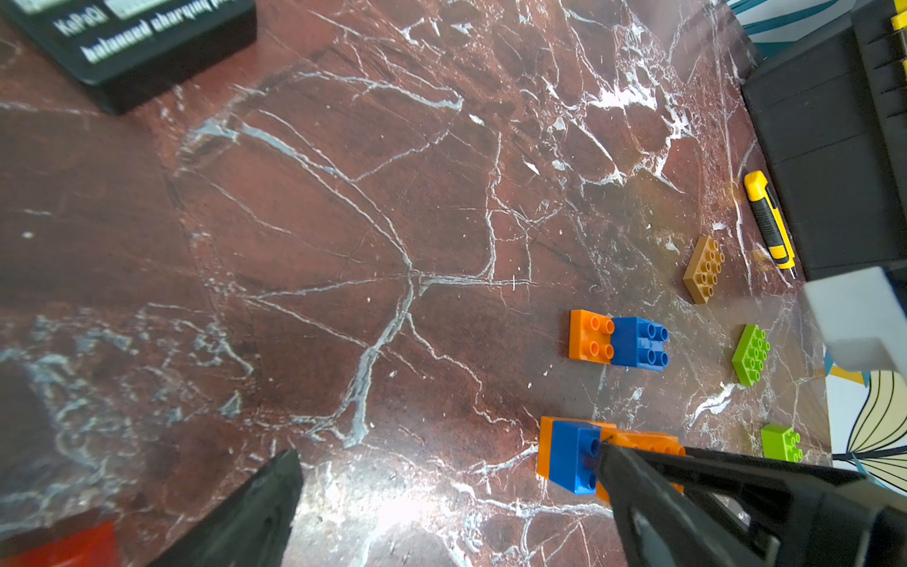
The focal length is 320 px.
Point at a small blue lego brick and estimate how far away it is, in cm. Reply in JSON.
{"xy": [640, 337], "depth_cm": 21.5}
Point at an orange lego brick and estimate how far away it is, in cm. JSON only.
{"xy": [590, 325], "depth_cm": 21.2}
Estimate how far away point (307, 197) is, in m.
0.145
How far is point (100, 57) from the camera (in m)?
0.101
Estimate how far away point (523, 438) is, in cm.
19.2
